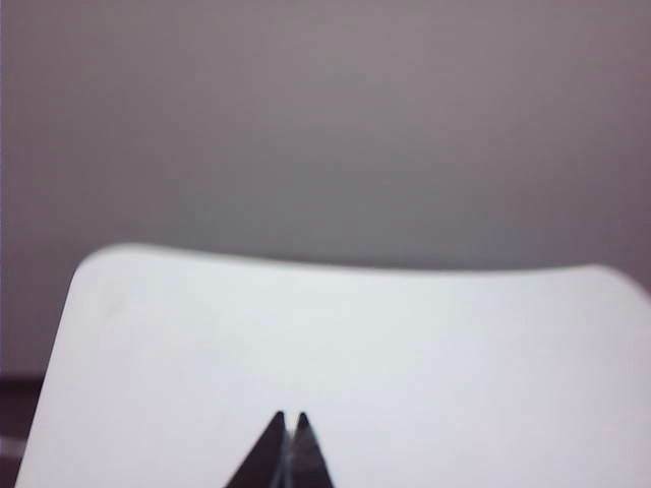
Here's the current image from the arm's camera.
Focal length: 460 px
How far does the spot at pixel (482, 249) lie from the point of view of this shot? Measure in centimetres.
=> 101.1 cm
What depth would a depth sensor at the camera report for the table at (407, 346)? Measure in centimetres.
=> 45.8 cm
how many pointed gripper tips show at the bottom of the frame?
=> two
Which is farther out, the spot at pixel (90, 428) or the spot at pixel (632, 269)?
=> the spot at pixel (632, 269)
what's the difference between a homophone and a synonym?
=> Homophones sound the same but differ in meaning, while synonyms are different words with similar meanings.
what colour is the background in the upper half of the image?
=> grey
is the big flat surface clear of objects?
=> yes, it's empty
